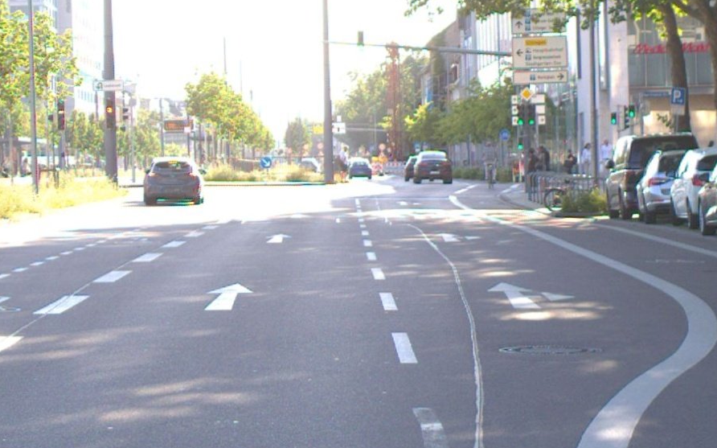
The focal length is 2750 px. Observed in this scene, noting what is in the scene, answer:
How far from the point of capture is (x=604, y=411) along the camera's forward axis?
16.5m

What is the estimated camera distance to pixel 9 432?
15.3m

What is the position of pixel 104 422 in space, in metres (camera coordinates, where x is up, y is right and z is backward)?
(-1.14, -1.47, -15.89)

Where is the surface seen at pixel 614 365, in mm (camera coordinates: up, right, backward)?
(-1002, 1829, -19765)

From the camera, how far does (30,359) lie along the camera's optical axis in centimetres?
2037

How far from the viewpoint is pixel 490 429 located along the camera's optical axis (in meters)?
15.7

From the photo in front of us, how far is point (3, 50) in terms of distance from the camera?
218ft

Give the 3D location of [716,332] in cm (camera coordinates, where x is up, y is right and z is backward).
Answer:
(-89, 297, -2304)

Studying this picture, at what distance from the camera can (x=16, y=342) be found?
873 inches

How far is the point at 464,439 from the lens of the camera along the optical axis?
14.9 meters

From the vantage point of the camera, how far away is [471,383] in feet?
60.1

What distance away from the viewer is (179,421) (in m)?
15.9
